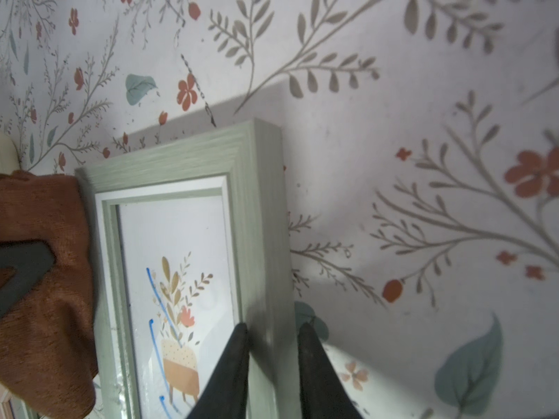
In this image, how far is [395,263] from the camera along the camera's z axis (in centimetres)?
8.5

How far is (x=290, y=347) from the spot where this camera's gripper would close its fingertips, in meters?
0.011

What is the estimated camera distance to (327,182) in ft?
0.307

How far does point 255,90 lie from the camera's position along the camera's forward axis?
105mm

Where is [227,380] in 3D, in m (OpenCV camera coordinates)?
(-0.015, 0.045, 0.066)

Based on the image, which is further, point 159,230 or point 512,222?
point 159,230

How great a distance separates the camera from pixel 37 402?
0.462 feet

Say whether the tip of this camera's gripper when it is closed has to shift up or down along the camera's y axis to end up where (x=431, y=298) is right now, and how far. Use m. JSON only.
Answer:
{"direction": "up", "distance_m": 0.021}

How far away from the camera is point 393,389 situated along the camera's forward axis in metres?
0.090

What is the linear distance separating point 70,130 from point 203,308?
0.192 meters

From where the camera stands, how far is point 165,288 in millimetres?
142

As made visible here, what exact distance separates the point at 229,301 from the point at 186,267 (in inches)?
1.28

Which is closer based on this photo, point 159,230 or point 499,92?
point 499,92

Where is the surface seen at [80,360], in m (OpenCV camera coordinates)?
(-0.131, 0.093, 0.152)

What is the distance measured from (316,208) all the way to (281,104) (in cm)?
4.4

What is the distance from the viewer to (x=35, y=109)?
230 mm

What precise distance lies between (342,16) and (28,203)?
17.4cm

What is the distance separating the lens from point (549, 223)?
6.5 centimetres

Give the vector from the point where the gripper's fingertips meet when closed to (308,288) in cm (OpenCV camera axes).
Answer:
(1.4, -1.7, 0.6)

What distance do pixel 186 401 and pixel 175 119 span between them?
15.6cm

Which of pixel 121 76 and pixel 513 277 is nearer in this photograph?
pixel 513 277

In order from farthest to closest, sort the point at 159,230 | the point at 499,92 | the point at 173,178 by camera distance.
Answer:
1. the point at 159,230
2. the point at 173,178
3. the point at 499,92

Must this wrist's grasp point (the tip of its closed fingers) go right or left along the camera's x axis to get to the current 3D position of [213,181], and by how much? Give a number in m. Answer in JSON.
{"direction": "left", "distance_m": 0.028}

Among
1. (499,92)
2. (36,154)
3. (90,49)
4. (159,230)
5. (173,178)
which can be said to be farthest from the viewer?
(36,154)

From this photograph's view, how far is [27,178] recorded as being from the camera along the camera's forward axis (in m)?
0.130

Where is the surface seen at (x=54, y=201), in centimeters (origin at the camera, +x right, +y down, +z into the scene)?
(-13.0, -0.4, 13.1)

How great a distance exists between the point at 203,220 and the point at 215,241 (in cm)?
1.2
